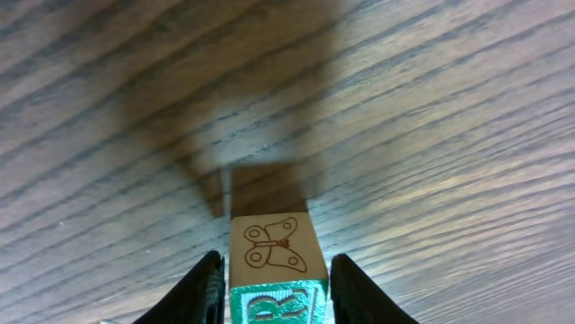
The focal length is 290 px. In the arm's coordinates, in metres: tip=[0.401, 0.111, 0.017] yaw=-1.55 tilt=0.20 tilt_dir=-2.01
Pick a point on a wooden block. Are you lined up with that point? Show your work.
Wooden block: at (278, 271)
Where the gripper would land: (284, 267)
Error right in the picture ≈ -0.003 m
Error up in the picture ≈ 0.003 m
Picture right, in the arm's axes = (cos(yaw), sin(yaw)) = (cos(-1.55), sin(-1.55)) = (0.021, -1.000)
Picture up, in the arm's axes = (-sin(yaw), cos(yaw)) = (1.000, 0.021)
Move = error right · picture right + error up · picture up = -0.003 · (0.021, -1.000) + 0.003 · (1.000, 0.021) = (0.003, 0.003) m
Target = tip + move = (0.401, 0.111) + (0.003, 0.003) = (0.404, 0.114) m
Length of the move = √(0.003² + 0.003²) = 0.004 m
Lined up (within 0.02 m)? 0.004 < 0.02, so yes
